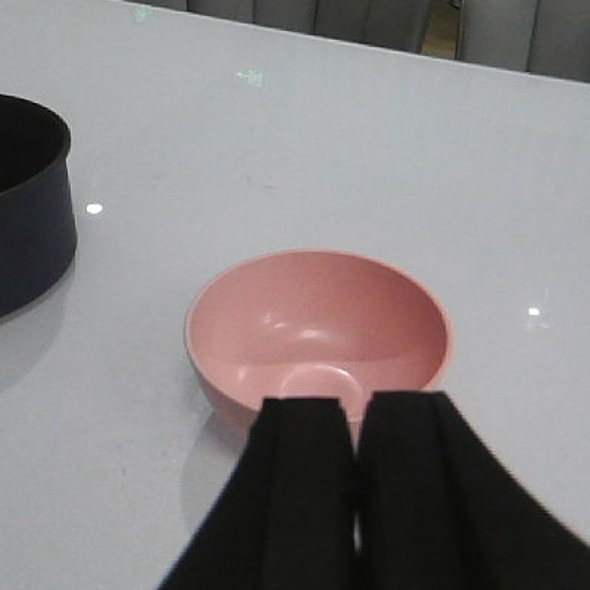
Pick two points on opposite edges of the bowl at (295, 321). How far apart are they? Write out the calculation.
True span ≈ 13.0 cm
Edges: (186, 341), (450, 341)
Apparent span = 450 − 186 = 264 px
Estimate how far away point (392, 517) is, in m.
0.08
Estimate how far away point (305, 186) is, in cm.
60.0
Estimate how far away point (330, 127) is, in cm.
70.1
